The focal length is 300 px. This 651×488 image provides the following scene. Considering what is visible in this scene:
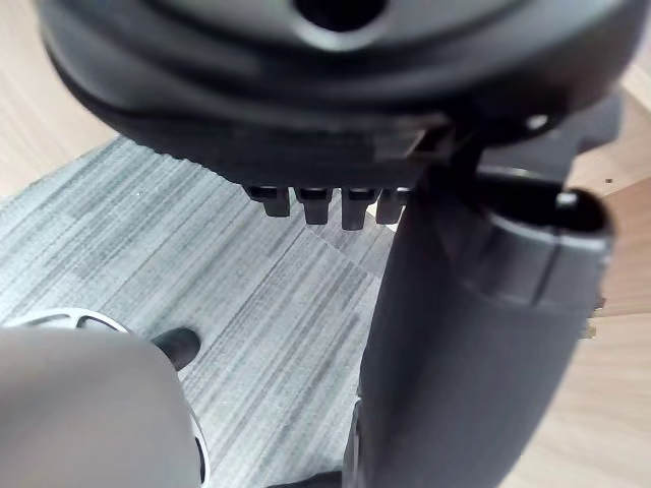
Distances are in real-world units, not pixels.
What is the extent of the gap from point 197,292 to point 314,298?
0.702 feet

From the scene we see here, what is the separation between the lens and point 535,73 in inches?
1.42

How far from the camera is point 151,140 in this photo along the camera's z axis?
52 millimetres

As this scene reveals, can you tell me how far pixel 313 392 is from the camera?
0.564 metres

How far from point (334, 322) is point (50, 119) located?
539mm

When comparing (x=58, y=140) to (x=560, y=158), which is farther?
(x=58, y=140)

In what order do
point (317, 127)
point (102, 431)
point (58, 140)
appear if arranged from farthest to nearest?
point (58, 140)
point (102, 431)
point (317, 127)

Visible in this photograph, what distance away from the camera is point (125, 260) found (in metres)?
0.528

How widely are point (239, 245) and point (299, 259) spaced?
0.388 feet

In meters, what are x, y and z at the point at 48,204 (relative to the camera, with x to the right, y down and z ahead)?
(-0.496, -0.095, 0.514)

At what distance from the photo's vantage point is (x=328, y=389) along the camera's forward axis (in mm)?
572

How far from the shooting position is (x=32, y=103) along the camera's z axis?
0.378 metres

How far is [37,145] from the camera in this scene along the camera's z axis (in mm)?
429

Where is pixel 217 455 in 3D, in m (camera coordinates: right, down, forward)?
(-0.202, 0.325, 0.505)

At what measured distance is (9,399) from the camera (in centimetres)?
13.7

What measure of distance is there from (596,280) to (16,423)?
0.697 feet

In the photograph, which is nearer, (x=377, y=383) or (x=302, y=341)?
(x=377, y=383)

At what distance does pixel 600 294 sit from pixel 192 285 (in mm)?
739

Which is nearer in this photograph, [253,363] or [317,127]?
[317,127]

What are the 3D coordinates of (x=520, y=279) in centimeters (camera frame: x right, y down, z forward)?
(2.4, 0.2, 3.9)

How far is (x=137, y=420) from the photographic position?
183mm

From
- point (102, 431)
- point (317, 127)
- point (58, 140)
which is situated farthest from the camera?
point (58, 140)

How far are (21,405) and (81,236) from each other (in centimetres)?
49.1
